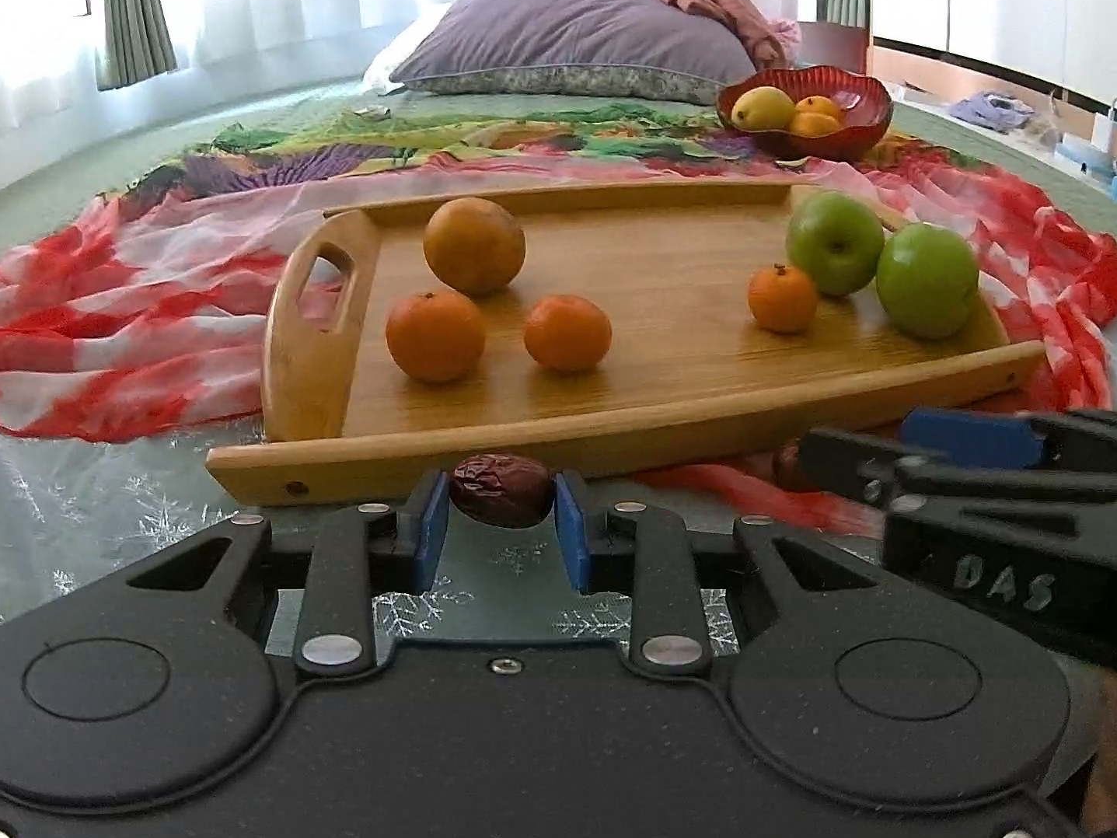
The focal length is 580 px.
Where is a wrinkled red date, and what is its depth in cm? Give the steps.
Pixel: (500, 490)
Opposite edges: (502, 454), (502, 528)
Span in the image = 528 - 454 = 74 px
True span ≈ 1.9 cm
Distance = focal length · true span / span in the image = 580 · 1.9 / 74 = 14.9 cm
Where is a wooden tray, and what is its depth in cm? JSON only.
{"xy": [429, 453], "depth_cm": 18.0}
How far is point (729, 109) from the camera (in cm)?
61.8
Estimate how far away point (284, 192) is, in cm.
46.6
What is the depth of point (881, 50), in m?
1.337
